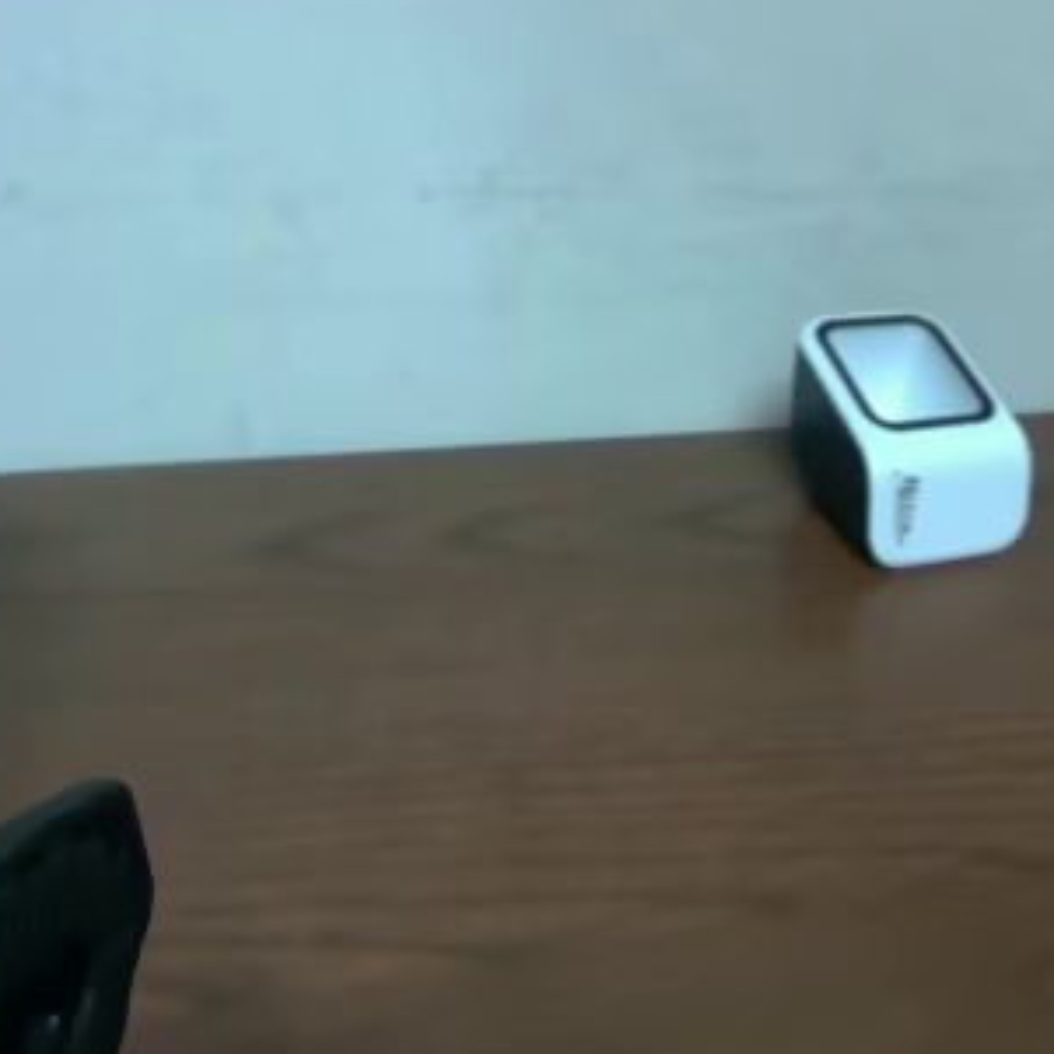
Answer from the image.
Prompt: For a two-finger grasp, how wide is the white barcode scanner? Round it.
Response: 12 centimetres.

Prompt: I want to know how far the white barcode scanner is from the camera. Round it.
Response: 52 centimetres.

